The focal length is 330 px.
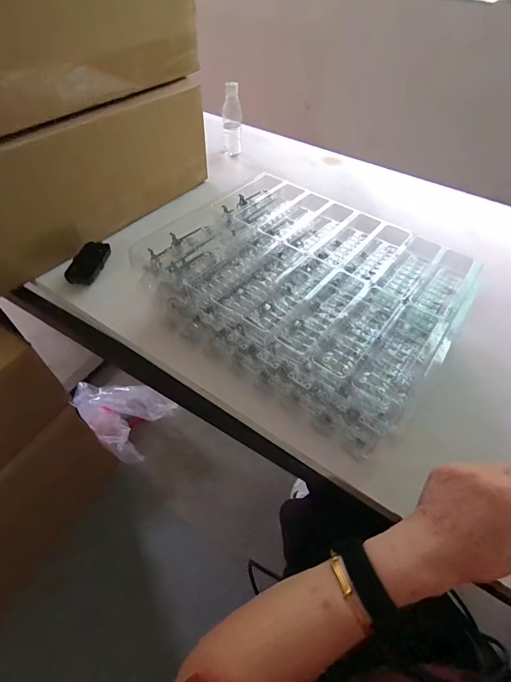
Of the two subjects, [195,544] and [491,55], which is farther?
[491,55]

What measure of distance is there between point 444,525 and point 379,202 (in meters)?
0.816

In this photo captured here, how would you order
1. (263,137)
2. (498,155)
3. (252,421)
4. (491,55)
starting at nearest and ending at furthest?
(252,421)
(263,137)
(491,55)
(498,155)

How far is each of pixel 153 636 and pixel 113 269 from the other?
963mm

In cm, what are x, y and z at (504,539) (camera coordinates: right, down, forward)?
(19.5, 15.6, 26.1)

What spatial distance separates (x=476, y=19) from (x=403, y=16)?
0.283 m

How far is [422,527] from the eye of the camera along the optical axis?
0.952 ft

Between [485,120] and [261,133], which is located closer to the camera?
[261,133]

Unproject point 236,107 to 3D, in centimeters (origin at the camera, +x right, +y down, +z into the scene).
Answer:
(-5.1, -62.8, 89.9)

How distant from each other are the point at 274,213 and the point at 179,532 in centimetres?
102.3

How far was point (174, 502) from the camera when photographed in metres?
1.121

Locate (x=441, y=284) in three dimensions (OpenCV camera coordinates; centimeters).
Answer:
(28.8, -8.8, 51.6)

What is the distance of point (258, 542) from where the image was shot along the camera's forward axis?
113.8 centimetres

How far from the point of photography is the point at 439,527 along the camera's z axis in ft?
0.924

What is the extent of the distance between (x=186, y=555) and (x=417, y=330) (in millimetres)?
1023

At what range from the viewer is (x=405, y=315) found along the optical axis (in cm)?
47.5

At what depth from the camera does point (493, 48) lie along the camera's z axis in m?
1.200

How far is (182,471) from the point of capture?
3.831ft

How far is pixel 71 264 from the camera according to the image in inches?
24.36

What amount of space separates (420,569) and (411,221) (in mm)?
879

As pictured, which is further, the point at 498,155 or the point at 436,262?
the point at 498,155

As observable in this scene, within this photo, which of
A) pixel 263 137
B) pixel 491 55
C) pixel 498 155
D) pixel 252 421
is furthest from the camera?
pixel 498 155

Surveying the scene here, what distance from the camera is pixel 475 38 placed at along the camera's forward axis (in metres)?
1.206
